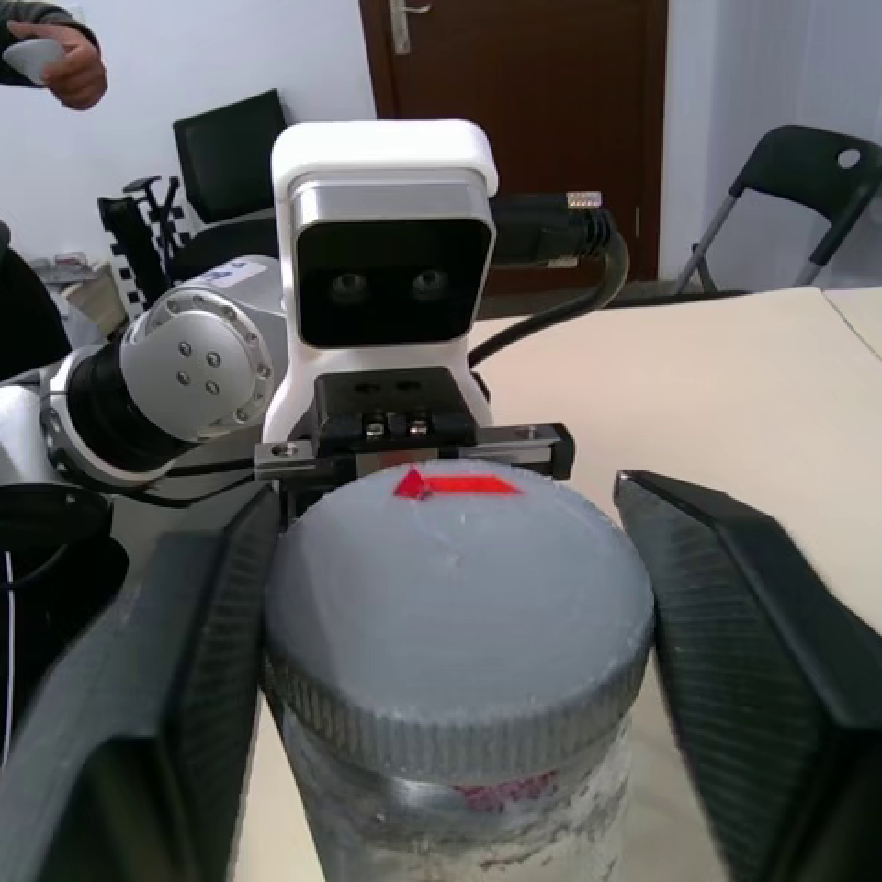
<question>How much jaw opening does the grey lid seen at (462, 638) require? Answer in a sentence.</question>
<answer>The grey lid seen at (462, 638) has a width of 4.3 centimetres.</answer>
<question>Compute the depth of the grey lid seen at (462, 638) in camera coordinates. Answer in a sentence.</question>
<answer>The distance from the camera to the grey lid seen at (462, 638) is 7.8 centimetres.</answer>
